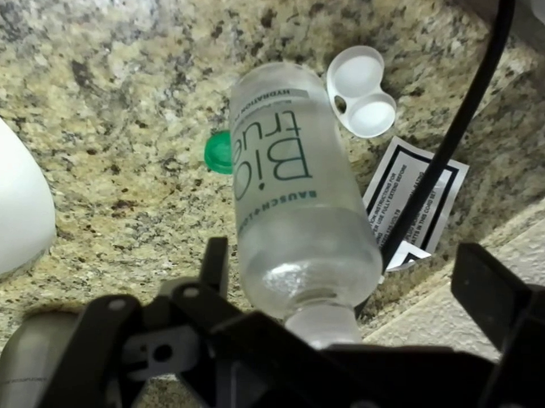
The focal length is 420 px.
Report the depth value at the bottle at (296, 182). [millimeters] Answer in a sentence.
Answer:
The camera is separated from the bottle at (296, 182) by 175 millimeters.
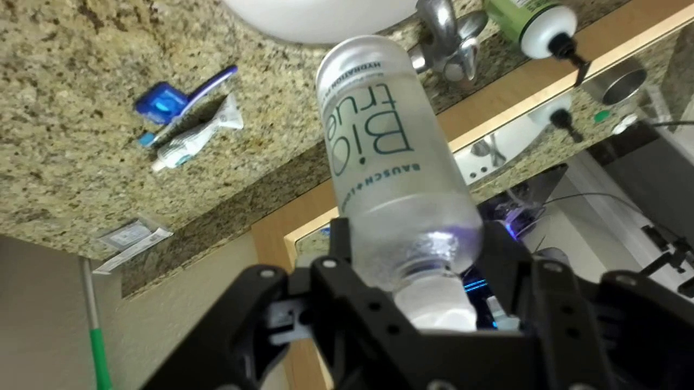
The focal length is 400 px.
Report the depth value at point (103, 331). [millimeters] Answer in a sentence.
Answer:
The camera is separated from point (103, 331) by 767 millimeters.
